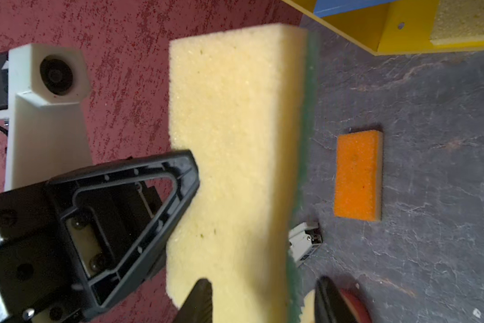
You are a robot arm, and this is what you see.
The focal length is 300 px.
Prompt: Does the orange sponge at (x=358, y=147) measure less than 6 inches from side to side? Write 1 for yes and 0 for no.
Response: 1

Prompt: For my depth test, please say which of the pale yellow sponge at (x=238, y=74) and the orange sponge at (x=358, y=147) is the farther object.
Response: The more distant is the orange sponge.

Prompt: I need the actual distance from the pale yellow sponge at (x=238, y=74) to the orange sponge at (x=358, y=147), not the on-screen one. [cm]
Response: Approximately 37.3 centimetres.

